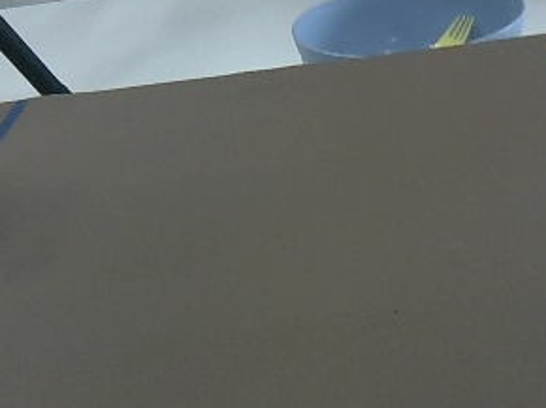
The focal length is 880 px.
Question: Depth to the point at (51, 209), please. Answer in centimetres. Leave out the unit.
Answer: 51.5

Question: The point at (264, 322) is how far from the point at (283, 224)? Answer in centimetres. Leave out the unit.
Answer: 8.5

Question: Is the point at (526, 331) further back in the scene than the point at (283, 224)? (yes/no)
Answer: No

